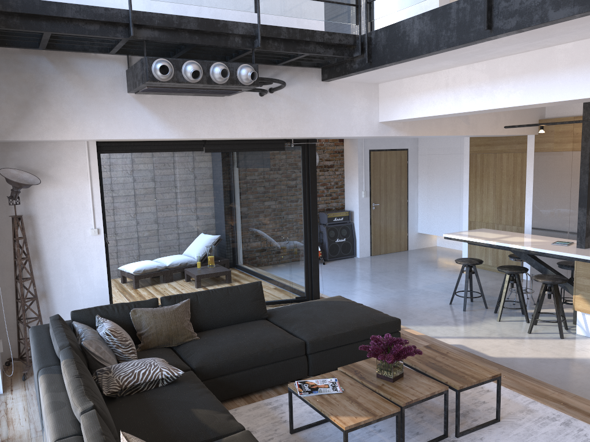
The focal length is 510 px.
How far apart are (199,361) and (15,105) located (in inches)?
103

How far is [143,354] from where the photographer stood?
12.8 ft

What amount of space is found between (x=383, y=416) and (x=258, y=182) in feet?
12.5

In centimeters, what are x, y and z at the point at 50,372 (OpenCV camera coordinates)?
(-149, 88, 312)

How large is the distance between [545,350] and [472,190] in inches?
161

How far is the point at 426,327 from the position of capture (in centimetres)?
601

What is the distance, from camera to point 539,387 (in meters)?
3.99

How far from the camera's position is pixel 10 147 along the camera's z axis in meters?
4.61

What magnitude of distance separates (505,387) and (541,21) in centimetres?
268

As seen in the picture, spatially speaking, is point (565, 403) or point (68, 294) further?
point (68, 294)

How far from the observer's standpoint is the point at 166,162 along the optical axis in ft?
19.6

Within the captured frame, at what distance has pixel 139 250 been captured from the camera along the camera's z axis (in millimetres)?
6038

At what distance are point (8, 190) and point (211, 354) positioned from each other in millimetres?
2477

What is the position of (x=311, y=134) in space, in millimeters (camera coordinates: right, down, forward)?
(183, -1054, 5693)

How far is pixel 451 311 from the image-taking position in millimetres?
6577

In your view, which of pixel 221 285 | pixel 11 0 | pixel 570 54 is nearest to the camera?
pixel 11 0

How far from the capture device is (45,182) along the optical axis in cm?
478

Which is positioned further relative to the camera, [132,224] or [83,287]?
[132,224]

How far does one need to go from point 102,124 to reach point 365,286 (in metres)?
4.78

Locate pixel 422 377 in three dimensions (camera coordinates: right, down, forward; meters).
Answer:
(0.85, 0.99, 3.41)

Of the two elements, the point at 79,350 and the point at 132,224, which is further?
the point at 132,224

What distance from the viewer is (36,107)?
170 inches

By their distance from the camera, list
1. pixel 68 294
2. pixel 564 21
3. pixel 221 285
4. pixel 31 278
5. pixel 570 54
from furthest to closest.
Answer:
pixel 221 285, pixel 68 294, pixel 31 278, pixel 570 54, pixel 564 21
